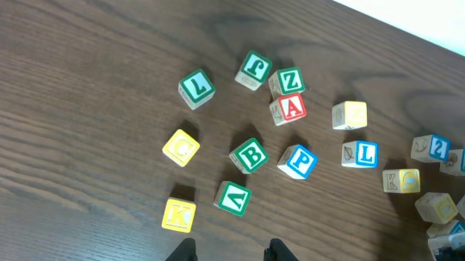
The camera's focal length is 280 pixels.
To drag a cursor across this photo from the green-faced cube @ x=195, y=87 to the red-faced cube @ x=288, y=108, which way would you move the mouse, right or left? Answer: Right
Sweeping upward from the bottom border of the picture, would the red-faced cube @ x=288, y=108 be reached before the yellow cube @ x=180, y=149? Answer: No
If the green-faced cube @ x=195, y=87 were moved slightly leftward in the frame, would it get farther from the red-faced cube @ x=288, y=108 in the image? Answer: Yes
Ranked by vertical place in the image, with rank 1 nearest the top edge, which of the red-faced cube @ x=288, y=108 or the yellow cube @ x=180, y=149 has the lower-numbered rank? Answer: The red-faced cube
